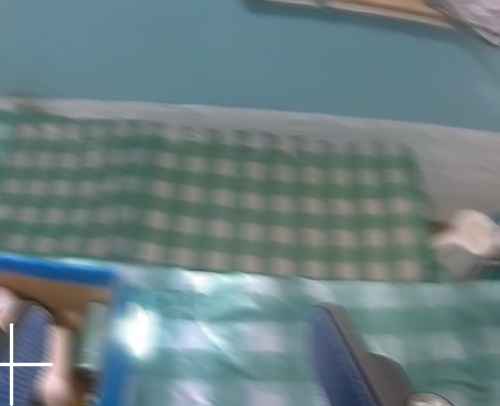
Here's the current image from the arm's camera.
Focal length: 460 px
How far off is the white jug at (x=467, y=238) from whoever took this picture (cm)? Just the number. 101.7
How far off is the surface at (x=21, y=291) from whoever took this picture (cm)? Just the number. 38.7
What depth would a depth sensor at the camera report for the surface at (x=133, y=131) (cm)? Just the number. 96.1
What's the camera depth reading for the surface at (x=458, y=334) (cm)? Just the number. 43.1
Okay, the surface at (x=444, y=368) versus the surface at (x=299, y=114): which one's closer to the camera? surface at (x=444, y=368)
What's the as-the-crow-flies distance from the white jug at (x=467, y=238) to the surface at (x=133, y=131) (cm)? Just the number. 80.7
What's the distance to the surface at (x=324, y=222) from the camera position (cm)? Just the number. 89.8
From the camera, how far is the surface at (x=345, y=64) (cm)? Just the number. 84.0
